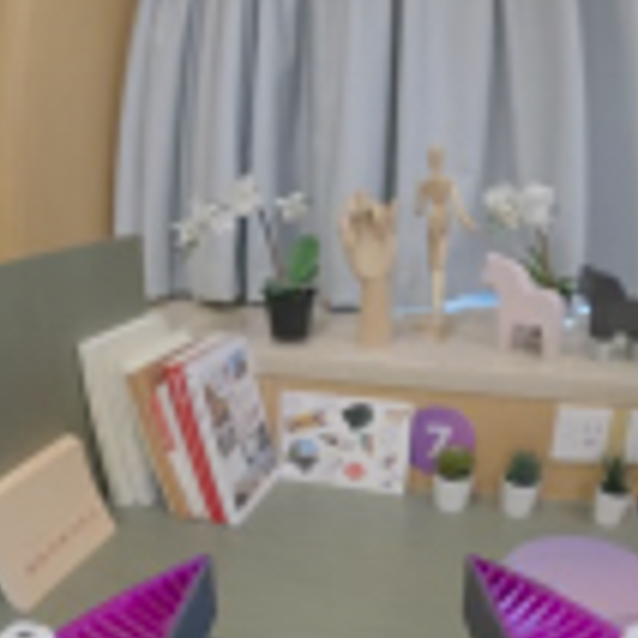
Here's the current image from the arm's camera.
Say the depth of the booklet seen at x=33, y=520.
0.562 metres.
If you stretched a string from the booklet seen at x=33, y=520 straight to pixel x=111, y=141, how long would it be?
0.956 metres.
What is the depth value of pixel x=171, y=580?
0.129 metres.
depth from camera for pixel x=129, y=532
0.690 metres.
Find out if pixel x=165, y=237 is farther than 0.59 metres from the camera
Reply YES or NO.
YES.
So how far away from us is pixel x=171, y=27 in this picture?
1.106 metres.
How far is pixel x=622, y=478 from me, looking through this camera?
0.659 metres.
how far away is pixel x=171, y=580 from pixel x=171, y=27
1.296 metres.
